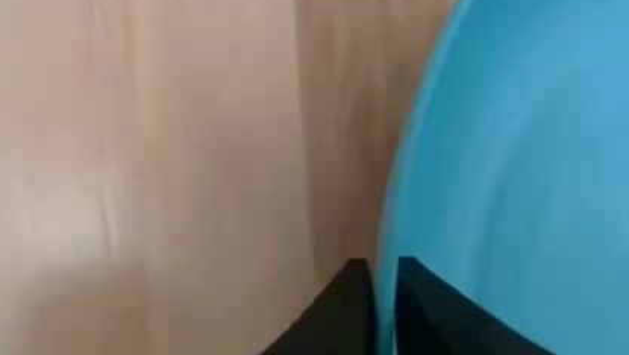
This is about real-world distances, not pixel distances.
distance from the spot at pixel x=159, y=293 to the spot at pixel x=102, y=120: 48mm
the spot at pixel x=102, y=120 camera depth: 133mm
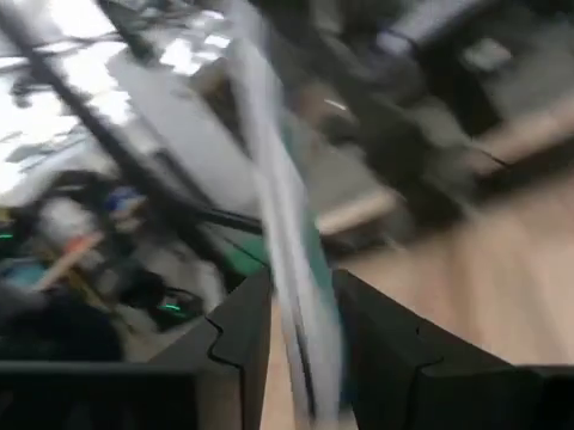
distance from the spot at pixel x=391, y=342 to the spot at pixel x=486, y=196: 498mm
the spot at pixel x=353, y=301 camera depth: 86mm
